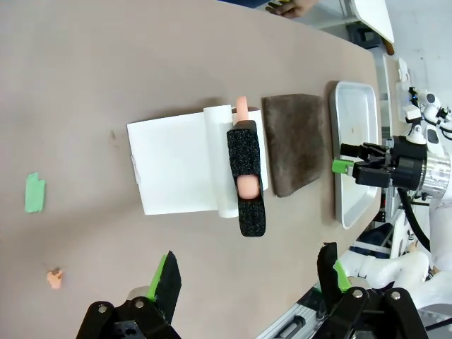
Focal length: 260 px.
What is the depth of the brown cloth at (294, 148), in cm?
46.2
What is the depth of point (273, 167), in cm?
41.0
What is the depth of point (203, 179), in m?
0.254
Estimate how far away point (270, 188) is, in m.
0.416
